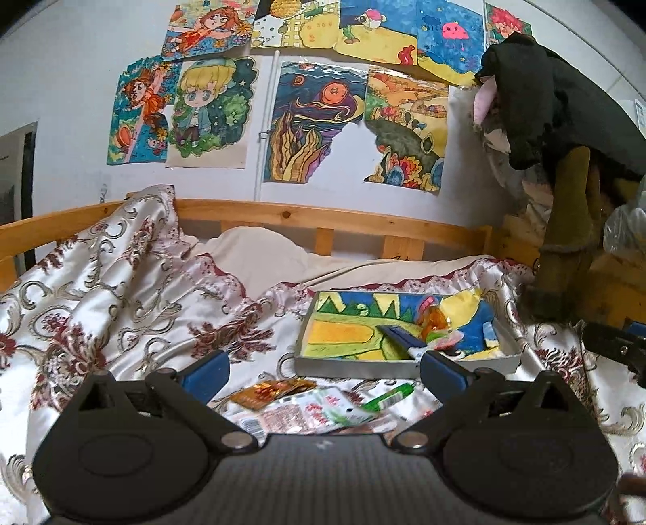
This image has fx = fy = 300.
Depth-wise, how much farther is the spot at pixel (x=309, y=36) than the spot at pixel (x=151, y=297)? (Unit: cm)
16.0 cm
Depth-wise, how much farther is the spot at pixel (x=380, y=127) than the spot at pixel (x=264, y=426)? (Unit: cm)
48.0 cm
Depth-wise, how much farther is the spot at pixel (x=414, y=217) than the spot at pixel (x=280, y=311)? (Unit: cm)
26.7 cm
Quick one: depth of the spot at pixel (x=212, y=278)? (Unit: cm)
59.8 cm
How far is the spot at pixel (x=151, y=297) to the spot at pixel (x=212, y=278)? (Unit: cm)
13.8 cm
